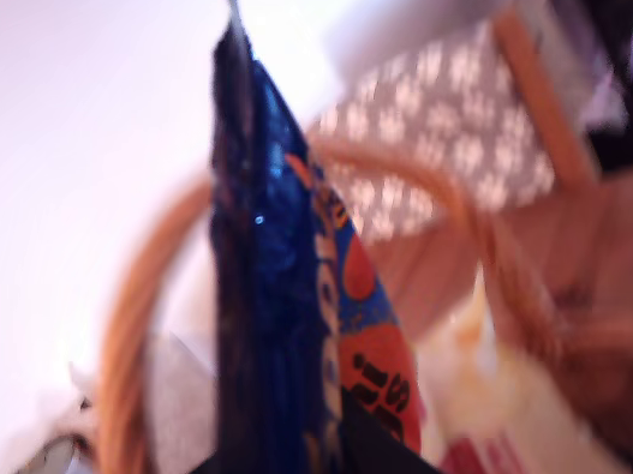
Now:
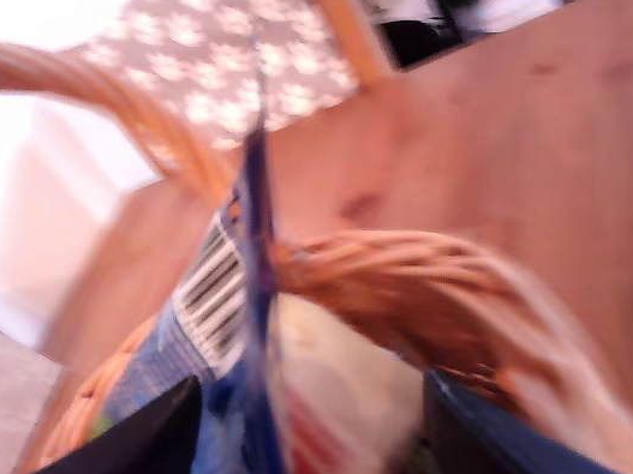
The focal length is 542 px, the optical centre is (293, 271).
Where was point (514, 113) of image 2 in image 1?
out of view
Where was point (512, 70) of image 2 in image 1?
out of view
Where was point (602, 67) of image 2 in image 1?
out of view
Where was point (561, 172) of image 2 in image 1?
out of view
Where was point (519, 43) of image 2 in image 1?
out of view
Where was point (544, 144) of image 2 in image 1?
out of view
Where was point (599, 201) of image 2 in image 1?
out of view
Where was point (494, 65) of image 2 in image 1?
out of view
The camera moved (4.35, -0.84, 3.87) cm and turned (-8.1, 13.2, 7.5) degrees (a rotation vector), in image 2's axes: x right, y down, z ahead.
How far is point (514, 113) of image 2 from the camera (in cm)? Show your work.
In image 1: out of view, so can't triangulate
Estimated depth ≈ 36.0 cm
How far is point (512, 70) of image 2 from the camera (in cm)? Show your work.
In image 1: out of view, so can't triangulate
Estimated depth ≈ 38.7 cm
